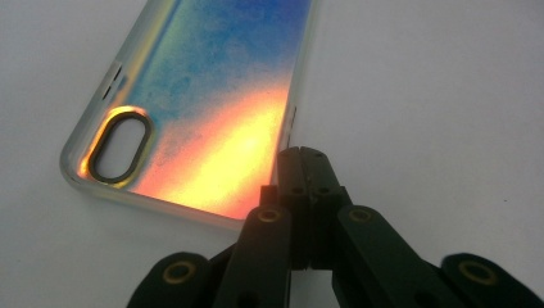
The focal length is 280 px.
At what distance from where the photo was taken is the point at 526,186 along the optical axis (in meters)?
0.13

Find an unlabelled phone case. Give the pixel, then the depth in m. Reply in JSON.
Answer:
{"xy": [212, 96], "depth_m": 0.120}

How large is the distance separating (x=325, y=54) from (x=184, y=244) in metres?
0.11

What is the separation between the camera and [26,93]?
10.9 cm

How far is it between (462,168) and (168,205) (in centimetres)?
13.1

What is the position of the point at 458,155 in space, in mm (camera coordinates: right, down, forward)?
(89, 1, 132)

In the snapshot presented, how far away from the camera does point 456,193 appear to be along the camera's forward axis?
12.5 centimetres

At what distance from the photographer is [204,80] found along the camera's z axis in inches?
4.82

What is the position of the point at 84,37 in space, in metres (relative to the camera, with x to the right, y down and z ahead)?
(-0.082, -0.051, 0.120)

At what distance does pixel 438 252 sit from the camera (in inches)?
4.52

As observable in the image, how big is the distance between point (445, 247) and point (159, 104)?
13.4cm

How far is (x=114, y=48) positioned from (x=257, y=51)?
0.06m

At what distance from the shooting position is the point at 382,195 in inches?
4.69

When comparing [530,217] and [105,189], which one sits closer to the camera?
[105,189]

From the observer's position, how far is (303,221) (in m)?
0.06

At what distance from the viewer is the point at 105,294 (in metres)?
0.09

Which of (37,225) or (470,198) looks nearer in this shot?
(37,225)

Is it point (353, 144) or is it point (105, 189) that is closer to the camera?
point (105, 189)
